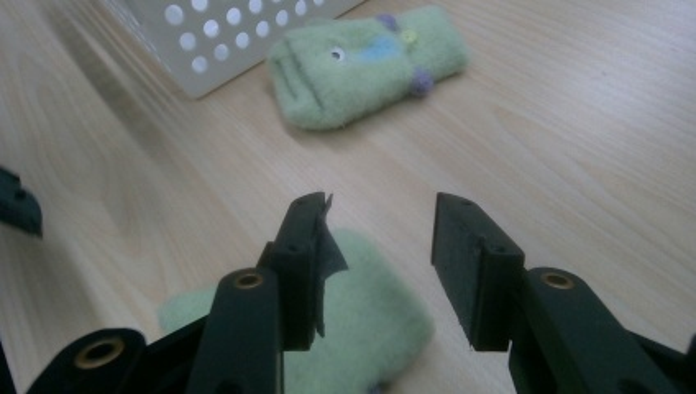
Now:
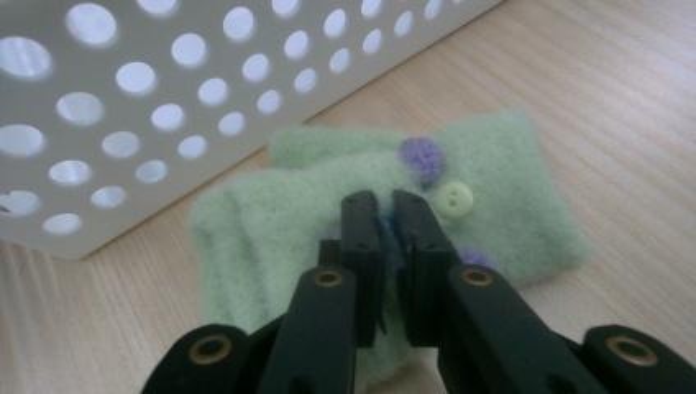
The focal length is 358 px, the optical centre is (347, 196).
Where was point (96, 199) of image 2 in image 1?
[216, 51]
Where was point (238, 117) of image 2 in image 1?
[286, 13]
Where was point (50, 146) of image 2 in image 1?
[209, 7]
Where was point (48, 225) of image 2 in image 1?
[194, 63]
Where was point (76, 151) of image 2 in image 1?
[217, 14]
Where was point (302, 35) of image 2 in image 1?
out of view
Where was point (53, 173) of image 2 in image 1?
[206, 25]
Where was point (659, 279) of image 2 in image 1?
[509, 71]
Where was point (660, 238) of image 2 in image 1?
[511, 57]
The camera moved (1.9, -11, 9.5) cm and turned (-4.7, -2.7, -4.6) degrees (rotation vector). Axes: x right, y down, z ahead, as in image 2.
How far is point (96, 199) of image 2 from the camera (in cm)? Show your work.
Match in image 1: (216, 51)
Lens distortion: small
Corrected for the turn = (216, 51) rotated by (4.7, 2.7, 4.6) degrees = (244, 8)
Shift in y = 8 - 199 = -191 px
Pixels from centre = 8 - 196 = -188 px
Depth = (focal length * move down - pixels from centre * move ahead) / shift = (358 * (-11) - (-188) * 9.5) / (-191) = (-3938 - (-1786)) / (-191) = -2152 / (-191) = 11.3 cm
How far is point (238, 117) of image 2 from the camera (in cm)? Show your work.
Match in image 1: (286, 13)
Lens distortion: small
Corrected for the turn = (286, 13) rotated by (4.7, 2.7, 4.6) degrees = (317, -28)
Shift in y = -28 - 117 = -145 px
Pixels from centre = -28 - 196 = -224 px
Depth = (focal length * move down - pixels from centre * move ahead) / shift = (358 * (-11) - (-224) * 9.5) / (-145) = (-3938 - (-2128)) / (-145) = -1810 / (-145) = 12.5 cm
